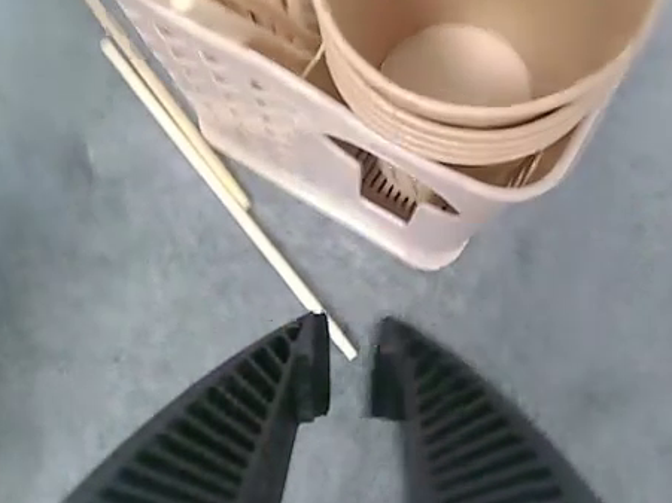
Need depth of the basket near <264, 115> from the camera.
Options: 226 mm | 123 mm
226 mm
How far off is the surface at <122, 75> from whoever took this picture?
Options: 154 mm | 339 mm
339 mm
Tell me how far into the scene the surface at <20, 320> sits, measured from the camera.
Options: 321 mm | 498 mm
321 mm
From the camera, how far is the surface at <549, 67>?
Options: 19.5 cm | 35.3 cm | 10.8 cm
19.5 cm
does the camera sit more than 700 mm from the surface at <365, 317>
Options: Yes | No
No
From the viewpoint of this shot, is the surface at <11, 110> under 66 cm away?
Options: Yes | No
Yes
